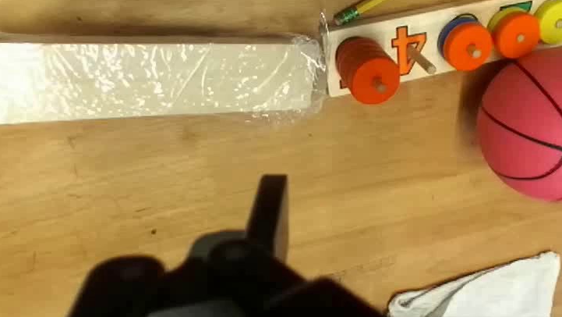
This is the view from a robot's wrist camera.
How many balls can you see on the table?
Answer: Just one
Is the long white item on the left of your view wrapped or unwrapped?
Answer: Wrapped
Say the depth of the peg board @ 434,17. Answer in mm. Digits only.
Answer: 410
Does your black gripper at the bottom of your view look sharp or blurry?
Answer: Blurry and dark
